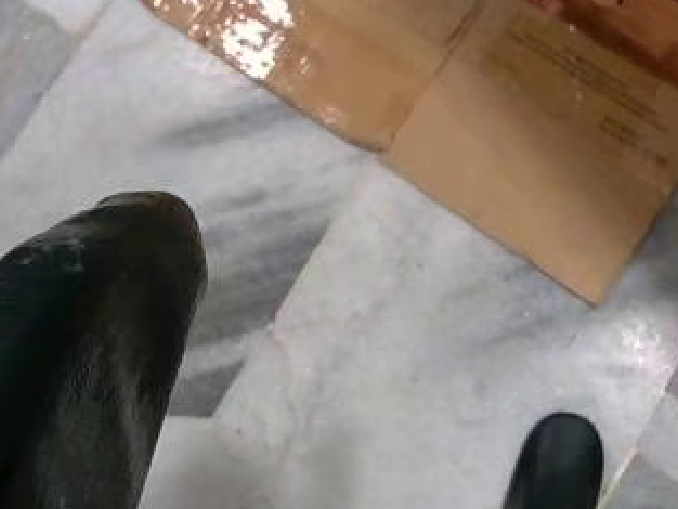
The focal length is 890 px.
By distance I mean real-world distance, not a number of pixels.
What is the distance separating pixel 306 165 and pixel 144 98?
17.0cm

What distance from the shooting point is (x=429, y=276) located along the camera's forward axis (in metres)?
0.74

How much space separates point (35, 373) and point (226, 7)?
0.80 m

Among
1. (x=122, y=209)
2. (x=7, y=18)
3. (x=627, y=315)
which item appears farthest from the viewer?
(x=7, y=18)

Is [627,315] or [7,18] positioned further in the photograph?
[7,18]

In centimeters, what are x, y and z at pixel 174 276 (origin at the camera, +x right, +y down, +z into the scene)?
(-1.7, 0.2, 9.5)

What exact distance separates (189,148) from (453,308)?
278 millimetres

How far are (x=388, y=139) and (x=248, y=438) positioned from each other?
0.912 feet

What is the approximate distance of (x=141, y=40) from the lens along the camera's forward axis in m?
0.84

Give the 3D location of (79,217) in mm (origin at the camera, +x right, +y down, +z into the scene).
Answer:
(-25, -4, 87)

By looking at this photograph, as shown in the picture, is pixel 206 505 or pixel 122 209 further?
pixel 206 505

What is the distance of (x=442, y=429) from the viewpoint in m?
0.72

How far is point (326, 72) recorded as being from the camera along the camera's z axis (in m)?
0.79

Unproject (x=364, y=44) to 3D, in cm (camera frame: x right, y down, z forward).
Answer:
(2.3, -19.0, 79.1)

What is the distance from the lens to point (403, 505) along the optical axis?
71.9 cm

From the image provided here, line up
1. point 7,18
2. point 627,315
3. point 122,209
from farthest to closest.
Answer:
1. point 7,18
2. point 627,315
3. point 122,209

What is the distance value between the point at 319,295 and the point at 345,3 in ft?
0.89

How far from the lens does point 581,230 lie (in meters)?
0.73

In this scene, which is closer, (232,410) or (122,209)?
(122,209)

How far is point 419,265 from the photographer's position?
0.75 m

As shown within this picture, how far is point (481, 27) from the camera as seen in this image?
0.77 metres

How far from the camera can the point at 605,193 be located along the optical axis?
0.73 m

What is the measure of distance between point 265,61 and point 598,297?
1.194ft
